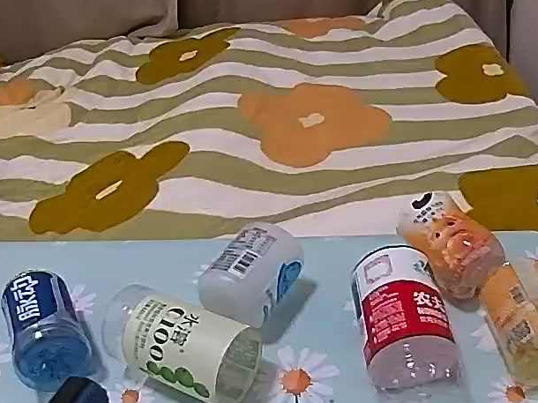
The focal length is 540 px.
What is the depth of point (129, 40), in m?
1.426
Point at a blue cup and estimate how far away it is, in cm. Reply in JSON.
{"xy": [48, 332], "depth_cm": 35.8}
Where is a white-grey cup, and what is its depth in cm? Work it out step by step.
Position in the image: (256, 280)
Endpoints: (220, 251), (283, 296)
Size in pixels = √((283 - 220)² + (296 - 251)²) = 77 px
Actual size ≈ 5.9 cm
Depth = focal length × actual size / size in pixels = 540 × 5.9 / 77 = 41.4 cm
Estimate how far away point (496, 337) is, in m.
0.389
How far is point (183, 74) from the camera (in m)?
1.205
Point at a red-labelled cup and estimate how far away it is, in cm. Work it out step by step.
Position in the image: (408, 345)
Endpoints: (363, 348), (451, 330)
Size in pixels = √((451 - 363)² + (348 - 330)²) = 90 px
Actual size ≈ 6.1 cm
Depth = focal length × actual size / size in pixels = 540 × 6.1 / 90 = 36.6 cm
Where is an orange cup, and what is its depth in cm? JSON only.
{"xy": [501, 309], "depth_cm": 38.0}
